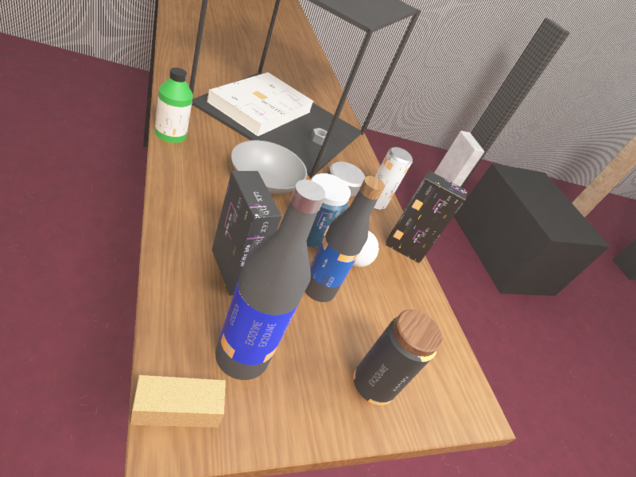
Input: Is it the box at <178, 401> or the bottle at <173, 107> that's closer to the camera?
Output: the box
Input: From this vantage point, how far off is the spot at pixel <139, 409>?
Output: 485 mm
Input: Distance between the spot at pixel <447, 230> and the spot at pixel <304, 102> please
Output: 1858 mm
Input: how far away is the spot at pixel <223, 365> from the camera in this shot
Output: 581 mm
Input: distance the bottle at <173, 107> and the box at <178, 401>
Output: 564 mm
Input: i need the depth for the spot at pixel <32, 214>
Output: 1824 mm
